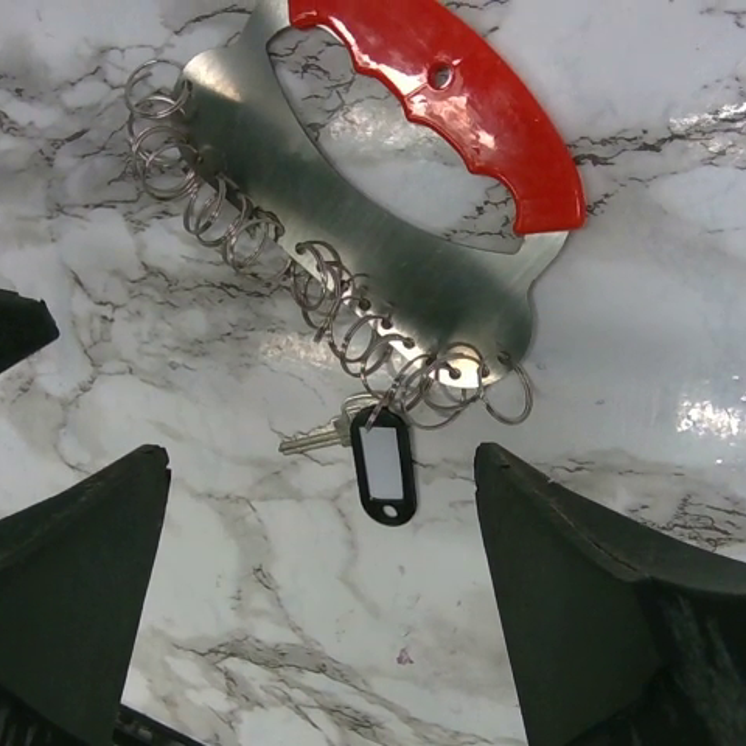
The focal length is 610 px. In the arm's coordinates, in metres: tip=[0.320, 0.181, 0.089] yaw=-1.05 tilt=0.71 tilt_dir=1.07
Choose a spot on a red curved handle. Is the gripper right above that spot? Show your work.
Red curved handle: pixel (406, 42)
Going straight down, the gripper lands at: (411, 378)
Error right in the image ≈ -0.001 m
Error up in the image ≈ 0.104 m
Image right, in the arm's axes = (cos(yaw), sin(yaw)) = (cos(-1.05), sin(-1.05)) = (0.498, -0.867)
Image up, in the arm's axes = (-sin(yaw), cos(yaw)) = (0.867, 0.498)
Move = error right × image right + error up × image up = -0.001 × (0.498, -0.867) + 0.104 × (0.867, 0.498) = (0.090, 0.053) m
Goal = tip + move = (0.320, 0.181) + (0.090, 0.053) = (0.410, 0.234) m
Length of the move = √(0.090² + 0.053²) = 0.104 m
Lined up (within 0.02 m)? 0.104 ≥ 0.02, so no
